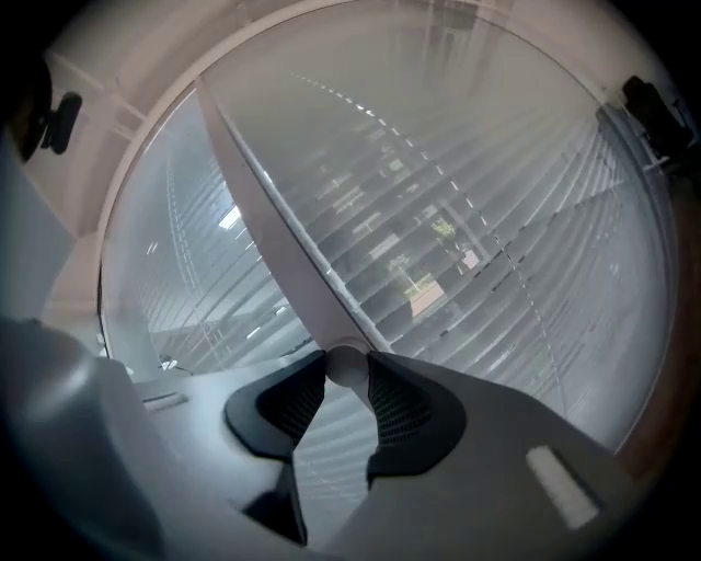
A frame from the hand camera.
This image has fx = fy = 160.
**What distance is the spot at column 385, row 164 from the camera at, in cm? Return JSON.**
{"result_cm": 14.6}

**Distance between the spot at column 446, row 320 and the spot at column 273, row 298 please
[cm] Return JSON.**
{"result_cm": 16.4}

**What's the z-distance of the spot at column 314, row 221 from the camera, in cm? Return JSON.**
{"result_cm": 15.3}

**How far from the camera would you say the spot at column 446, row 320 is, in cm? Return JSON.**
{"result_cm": 13.0}

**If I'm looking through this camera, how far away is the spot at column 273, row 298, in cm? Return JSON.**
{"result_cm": 15.6}

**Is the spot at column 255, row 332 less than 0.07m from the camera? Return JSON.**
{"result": false}

